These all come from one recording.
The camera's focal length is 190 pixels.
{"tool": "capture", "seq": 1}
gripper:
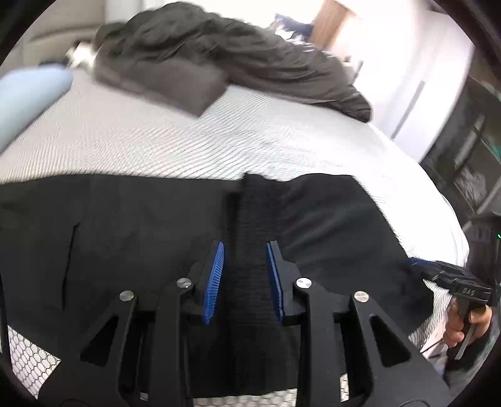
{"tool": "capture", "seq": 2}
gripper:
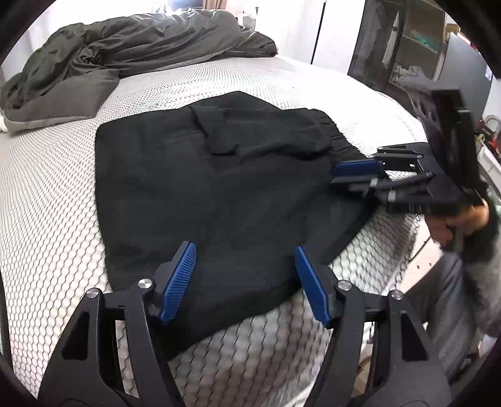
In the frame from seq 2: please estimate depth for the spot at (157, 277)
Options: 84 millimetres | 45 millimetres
84 millimetres
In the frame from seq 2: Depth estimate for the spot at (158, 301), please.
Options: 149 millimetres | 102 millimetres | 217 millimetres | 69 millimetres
69 millimetres
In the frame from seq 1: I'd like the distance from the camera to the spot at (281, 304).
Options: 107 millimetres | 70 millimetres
70 millimetres
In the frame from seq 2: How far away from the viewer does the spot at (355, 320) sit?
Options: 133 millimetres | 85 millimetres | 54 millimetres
54 millimetres
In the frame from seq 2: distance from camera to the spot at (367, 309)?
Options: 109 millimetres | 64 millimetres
64 millimetres
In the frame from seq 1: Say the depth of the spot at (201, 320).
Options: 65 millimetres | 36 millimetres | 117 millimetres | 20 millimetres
65 millimetres
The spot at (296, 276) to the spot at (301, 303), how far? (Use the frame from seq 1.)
17 millimetres
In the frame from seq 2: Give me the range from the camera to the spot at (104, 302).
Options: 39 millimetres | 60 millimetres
60 millimetres
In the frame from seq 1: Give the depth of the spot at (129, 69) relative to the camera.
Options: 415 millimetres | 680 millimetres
415 millimetres
